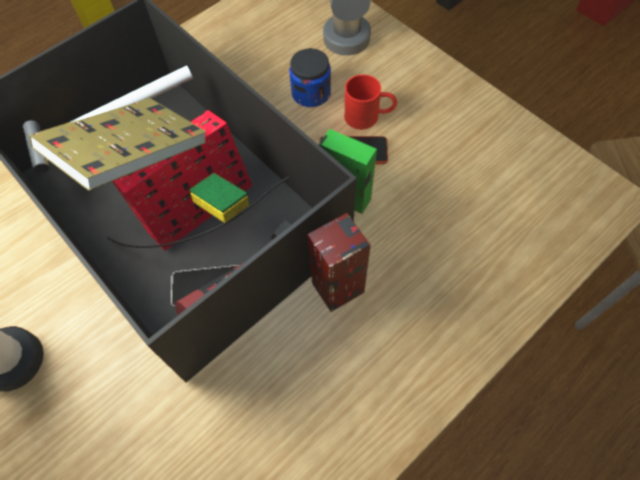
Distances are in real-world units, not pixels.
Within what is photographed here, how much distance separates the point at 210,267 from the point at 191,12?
6.311 ft

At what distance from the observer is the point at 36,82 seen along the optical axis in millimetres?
1034

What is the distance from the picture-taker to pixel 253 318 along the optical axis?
95.8 centimetres

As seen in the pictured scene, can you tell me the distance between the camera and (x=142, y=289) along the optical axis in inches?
40.10

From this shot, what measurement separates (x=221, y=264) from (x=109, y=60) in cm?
48.6

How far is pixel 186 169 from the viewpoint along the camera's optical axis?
973mm

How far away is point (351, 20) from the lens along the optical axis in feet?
3.958

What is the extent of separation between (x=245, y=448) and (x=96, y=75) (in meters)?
0.790

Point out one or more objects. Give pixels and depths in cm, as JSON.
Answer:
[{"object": "sponge", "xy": [219, 197], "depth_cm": 90.5}]

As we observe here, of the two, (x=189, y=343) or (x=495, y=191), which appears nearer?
(x=189, y=343)

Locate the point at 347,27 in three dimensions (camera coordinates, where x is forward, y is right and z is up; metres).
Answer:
(1.240, 0.063, 0.484)

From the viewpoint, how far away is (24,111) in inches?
41.60

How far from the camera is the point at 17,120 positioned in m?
1.059

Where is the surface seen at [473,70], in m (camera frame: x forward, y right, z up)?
(2.342, 0.660, 0.729)

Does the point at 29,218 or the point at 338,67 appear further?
the point at 338,67

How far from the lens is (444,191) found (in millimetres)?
1107

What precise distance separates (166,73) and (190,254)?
46.3 centimetres

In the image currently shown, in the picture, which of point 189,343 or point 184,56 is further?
point 184,56
